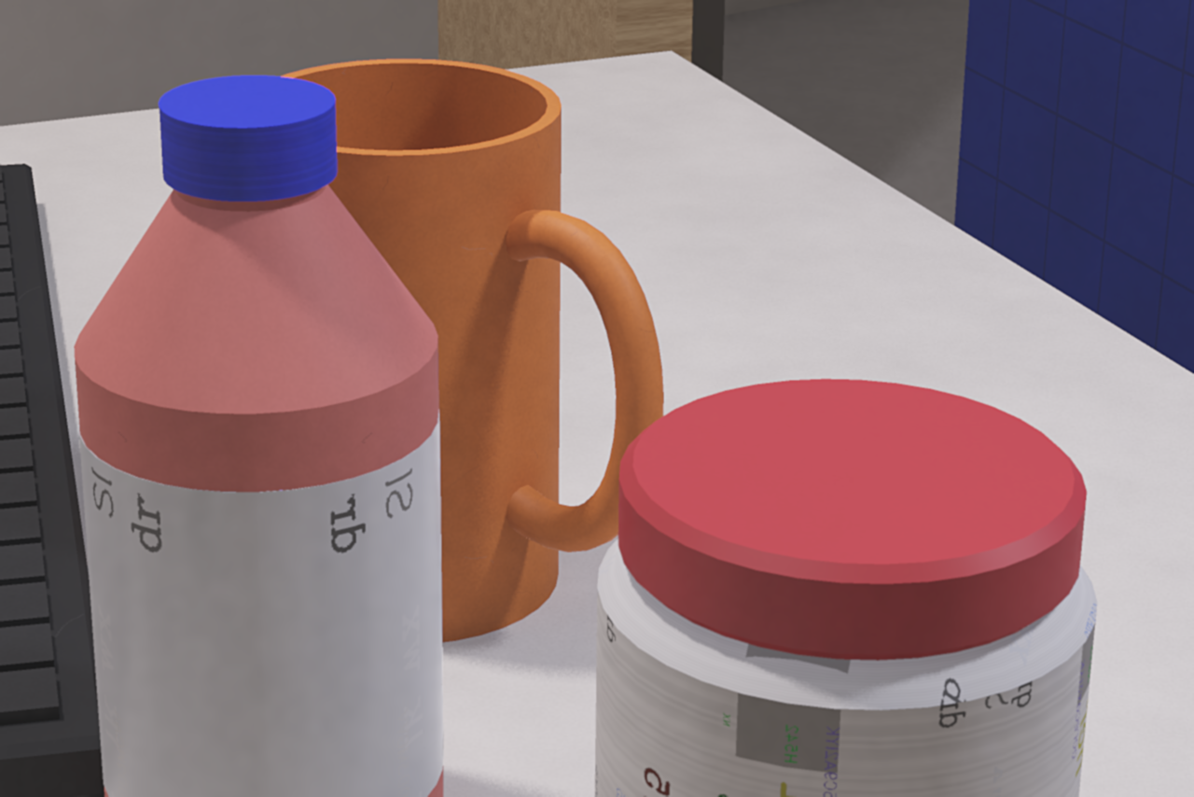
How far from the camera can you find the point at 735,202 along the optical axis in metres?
0.861

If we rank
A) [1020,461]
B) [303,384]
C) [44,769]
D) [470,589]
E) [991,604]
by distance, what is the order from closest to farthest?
1. [991,604]
2. [1020,461]
3. [303,384]
4. [44,769]
5. [470,589]

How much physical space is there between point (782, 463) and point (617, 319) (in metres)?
0.152

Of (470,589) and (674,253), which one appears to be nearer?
(470,589)

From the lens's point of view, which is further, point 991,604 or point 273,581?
point 273,581

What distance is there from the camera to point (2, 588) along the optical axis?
1.895ft

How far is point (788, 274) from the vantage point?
2.632 feet

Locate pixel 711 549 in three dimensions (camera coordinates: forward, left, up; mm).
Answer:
(380, -16, -21)

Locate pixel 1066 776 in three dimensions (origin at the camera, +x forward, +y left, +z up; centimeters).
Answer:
(40.2, -6.9, -5.6)

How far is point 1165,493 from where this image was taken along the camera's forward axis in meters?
0.667

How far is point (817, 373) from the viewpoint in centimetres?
73.4

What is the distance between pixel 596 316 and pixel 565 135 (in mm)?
165

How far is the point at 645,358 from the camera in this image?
0.553 meters

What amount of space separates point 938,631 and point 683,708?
0.039 meters

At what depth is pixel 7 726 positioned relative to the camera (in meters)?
0.531

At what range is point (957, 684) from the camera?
0.380m

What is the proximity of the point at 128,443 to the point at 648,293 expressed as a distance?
1.112 ft
